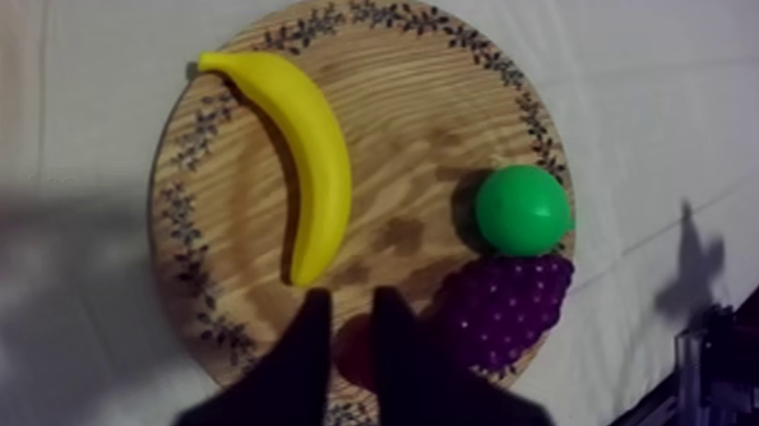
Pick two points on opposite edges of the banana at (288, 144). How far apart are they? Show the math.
Physical span ≈ 13.3 cm
Endpoints: (249, 53), (336, 253)
Span in the image = √((336 − 249)² + (253 − 53)²) = 218 px
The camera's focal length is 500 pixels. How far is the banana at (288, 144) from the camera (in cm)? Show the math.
Depth = focal length × physical span ÷ span in the image = 500 × 13.3 ÷ 218 = 30.5 cm
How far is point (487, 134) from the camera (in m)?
0.37
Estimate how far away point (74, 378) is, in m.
0.27
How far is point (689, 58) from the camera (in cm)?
49.6
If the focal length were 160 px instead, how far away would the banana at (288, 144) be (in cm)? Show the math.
Depth = focal length × physical span ÷ span in the image = 160 × 13.3 ÷ 218 = 9.8 cm
